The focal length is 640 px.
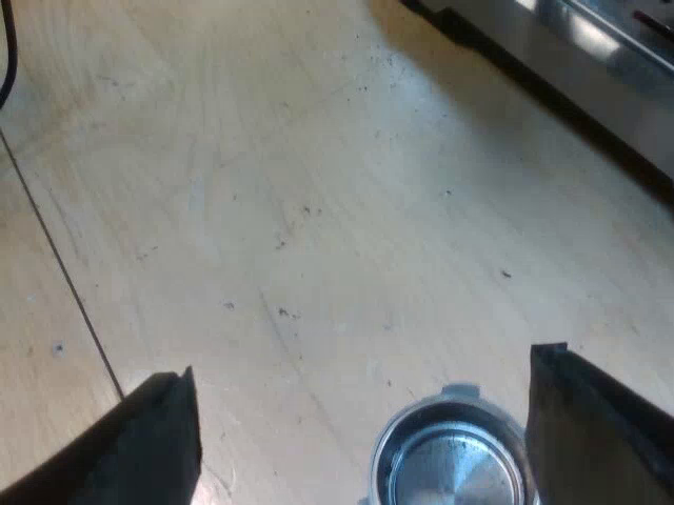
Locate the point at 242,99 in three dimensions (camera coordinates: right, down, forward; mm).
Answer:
(-60, -95, 372)

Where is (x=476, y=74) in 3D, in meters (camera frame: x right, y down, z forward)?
(0.071, -0.105, 0.355)

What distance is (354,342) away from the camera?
288 millimetres

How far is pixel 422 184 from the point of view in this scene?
32.5 centimetres

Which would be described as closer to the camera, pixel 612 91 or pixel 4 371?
pixel 612 91

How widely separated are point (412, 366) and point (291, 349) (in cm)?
5.5

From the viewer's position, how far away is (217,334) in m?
0.300

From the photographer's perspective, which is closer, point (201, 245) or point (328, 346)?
point (328, 346)

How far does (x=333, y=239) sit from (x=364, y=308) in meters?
0.042

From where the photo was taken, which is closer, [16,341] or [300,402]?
[300,402]

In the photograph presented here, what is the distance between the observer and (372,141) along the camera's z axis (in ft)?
1.126

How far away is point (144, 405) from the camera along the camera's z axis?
9.4 centimetres

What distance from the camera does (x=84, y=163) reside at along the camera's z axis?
0.365 m

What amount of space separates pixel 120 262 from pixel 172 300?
0.039m

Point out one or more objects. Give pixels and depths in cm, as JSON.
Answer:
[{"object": "light wooden tabletop", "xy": [316, 210], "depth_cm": 32.6}, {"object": "holder", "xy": [451, 463], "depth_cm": 24.6}]

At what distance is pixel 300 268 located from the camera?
311 millimetres

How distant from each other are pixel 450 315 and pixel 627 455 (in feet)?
0.682

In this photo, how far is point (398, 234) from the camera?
31.2 centimetres
